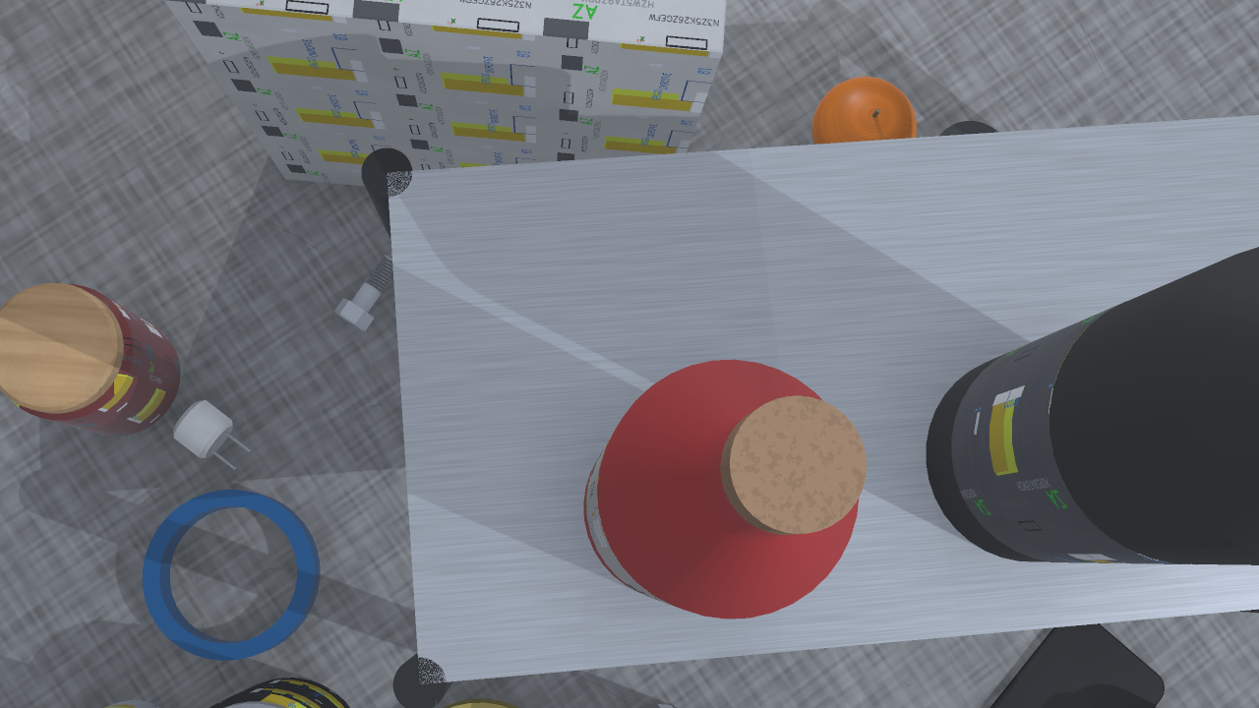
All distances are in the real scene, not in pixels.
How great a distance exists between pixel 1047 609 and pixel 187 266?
528 millimetres

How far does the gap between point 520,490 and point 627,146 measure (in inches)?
8.69

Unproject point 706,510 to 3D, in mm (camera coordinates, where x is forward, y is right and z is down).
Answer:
(382, 20, 40)

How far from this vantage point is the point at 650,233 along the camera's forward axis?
2.091 feet

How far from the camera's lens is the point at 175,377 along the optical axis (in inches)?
33.63

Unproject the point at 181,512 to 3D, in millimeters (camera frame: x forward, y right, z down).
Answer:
(838, -251, 89)

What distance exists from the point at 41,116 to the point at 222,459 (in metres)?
0.236

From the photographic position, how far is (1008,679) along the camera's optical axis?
0.877 metres

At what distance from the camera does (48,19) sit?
0.895m

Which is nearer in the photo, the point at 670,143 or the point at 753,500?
the point at 753,500

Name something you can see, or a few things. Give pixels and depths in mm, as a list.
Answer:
- bottle (726, 491): 337 mm

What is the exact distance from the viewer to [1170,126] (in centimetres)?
65.8

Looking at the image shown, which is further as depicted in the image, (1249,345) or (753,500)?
(1249,345)

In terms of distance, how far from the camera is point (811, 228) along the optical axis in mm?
642

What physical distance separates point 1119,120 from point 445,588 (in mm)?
549

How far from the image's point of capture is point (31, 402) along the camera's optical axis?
0.739 meters

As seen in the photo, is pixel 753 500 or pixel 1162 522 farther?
pixel 1162 522

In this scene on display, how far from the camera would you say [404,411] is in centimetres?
62.1
